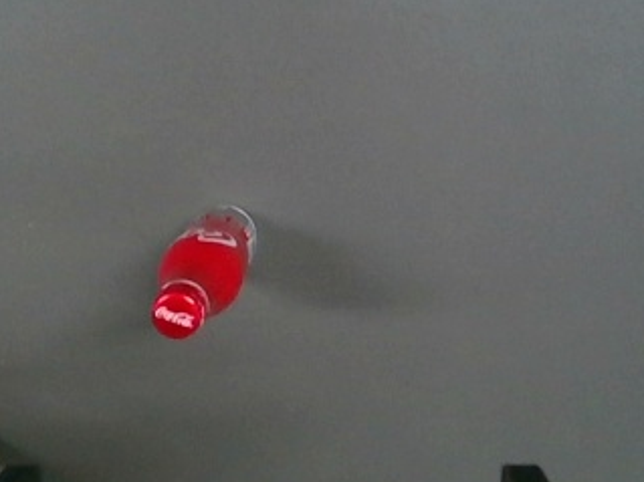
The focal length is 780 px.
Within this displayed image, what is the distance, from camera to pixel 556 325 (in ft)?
2.017

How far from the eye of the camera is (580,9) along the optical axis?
1.848ft

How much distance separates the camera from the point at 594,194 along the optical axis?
59.3 cm

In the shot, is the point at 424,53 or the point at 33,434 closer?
the point at 424,53

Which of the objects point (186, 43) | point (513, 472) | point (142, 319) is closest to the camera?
point (513, 472)

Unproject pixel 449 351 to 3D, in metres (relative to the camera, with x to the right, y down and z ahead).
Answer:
(0.100, 0.087, 0.618)

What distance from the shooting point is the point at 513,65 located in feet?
1.874

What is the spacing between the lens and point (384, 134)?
58.0 cm

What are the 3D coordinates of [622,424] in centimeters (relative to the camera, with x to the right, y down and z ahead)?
(24.3, 14.8, 63.4)

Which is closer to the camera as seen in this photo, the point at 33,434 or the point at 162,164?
the point at 162,164

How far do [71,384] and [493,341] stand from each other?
335 millimetres

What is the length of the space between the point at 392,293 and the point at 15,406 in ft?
1.030

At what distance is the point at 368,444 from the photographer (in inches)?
24.93

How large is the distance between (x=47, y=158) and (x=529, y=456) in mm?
448

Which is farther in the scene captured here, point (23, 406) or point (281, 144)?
point (23, 406)

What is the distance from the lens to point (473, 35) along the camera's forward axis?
56.6 centimetres

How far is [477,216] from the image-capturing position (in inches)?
23.42

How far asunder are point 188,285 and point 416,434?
27.7 cm

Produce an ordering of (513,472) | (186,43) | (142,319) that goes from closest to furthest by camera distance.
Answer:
(513,472)
(186,43)
(142,319)

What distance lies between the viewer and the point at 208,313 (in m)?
0.458

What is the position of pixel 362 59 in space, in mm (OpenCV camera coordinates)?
(30, -134, 569)

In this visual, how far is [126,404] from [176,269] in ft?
0.684

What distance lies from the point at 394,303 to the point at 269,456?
0.532 feet
